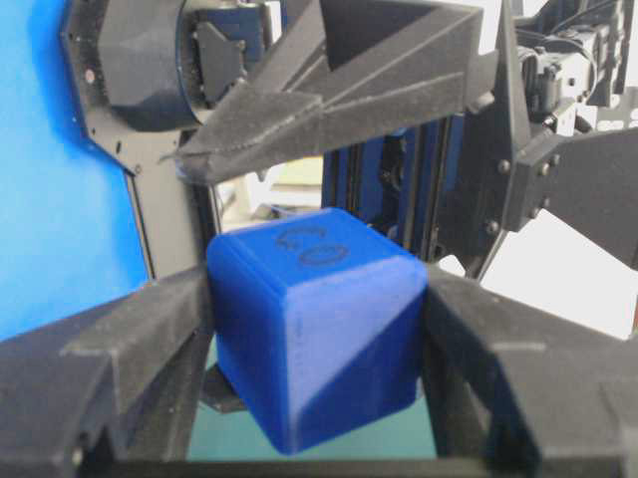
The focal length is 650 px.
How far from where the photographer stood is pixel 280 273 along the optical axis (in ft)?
0.43

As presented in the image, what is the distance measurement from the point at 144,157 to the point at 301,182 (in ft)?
6.19

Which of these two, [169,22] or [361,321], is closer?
[361,321]

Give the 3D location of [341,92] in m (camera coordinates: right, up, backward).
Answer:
(0.006, 0.037, -0.153)

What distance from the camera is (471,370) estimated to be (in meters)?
0.10

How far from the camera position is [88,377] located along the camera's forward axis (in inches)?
3.35

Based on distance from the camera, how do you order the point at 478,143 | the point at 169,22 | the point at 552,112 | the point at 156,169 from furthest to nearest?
the point at 156,169
the point at 169,22
the point at 552,112
the point at 478,143

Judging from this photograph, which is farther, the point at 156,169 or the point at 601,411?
the point at 156,169

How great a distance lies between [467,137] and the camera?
22.0 cm

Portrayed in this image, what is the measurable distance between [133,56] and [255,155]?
17.53 inches

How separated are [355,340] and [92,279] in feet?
1.63

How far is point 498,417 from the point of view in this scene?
95 mm

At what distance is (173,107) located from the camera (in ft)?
1.85

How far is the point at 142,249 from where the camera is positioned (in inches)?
25.68

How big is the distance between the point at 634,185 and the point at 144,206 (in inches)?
20.38

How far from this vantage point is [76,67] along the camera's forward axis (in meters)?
0.52

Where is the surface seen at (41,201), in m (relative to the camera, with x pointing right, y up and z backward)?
(-0.219, 0.036, -0.517)

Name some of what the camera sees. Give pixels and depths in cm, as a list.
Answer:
- block [319, 319]: 12.8 cm
